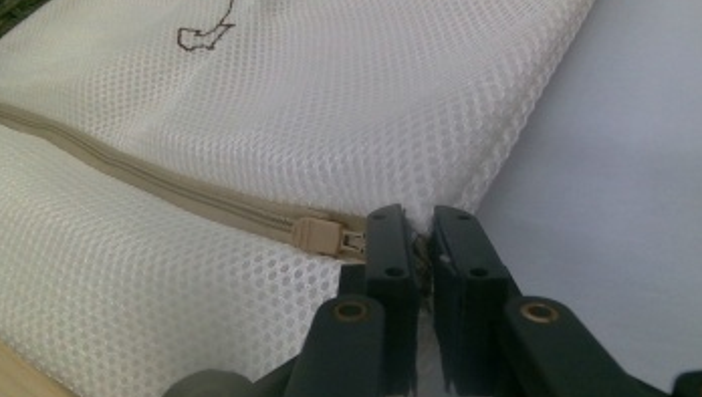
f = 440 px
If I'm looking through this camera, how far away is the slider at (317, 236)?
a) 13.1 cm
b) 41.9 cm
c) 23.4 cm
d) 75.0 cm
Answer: a)
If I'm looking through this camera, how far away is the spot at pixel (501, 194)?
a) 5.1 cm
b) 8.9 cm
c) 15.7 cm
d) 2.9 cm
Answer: c)
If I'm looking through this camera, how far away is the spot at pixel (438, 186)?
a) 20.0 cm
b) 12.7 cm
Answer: b)
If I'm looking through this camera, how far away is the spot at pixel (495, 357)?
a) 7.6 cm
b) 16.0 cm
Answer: a)
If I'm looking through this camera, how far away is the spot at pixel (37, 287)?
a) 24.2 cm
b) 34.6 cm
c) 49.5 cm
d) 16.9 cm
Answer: d)
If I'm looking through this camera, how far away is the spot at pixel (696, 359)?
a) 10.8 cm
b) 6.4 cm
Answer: a)
